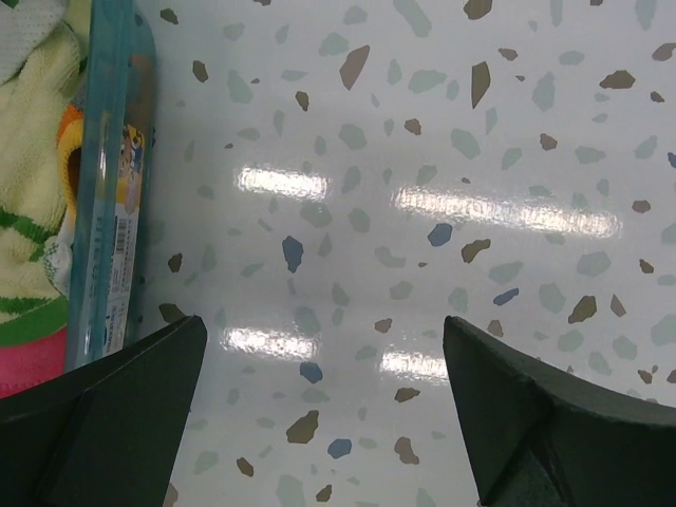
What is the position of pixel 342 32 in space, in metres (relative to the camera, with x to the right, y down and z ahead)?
(-0.001, -0.133, 0.242)

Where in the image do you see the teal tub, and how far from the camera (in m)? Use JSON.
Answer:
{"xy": [105, 211], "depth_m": 0.172}

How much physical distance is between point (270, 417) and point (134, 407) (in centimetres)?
17.0

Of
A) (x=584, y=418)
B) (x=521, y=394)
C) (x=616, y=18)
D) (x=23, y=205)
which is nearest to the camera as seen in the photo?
(x=584, y=418)

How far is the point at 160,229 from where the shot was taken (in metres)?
0.25

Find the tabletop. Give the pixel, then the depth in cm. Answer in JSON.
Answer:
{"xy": [421, 158], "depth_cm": 24.3}

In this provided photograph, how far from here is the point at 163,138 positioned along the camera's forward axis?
0.25 m

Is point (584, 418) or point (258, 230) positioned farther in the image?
point (258, 230)

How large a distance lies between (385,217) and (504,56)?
0.12m

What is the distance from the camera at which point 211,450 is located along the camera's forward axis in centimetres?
25.9

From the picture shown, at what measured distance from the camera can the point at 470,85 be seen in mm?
239

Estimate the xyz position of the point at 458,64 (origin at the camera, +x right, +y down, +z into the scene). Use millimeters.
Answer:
(67, -112, 239)

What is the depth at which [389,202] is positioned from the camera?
0.803 ft

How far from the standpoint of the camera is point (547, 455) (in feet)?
0.25

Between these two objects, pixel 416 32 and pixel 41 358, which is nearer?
pixel 41 358

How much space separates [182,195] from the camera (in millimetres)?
252

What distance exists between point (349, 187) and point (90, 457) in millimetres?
191

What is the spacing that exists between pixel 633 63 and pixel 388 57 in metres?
0.14

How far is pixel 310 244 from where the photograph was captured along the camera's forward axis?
0.816ft
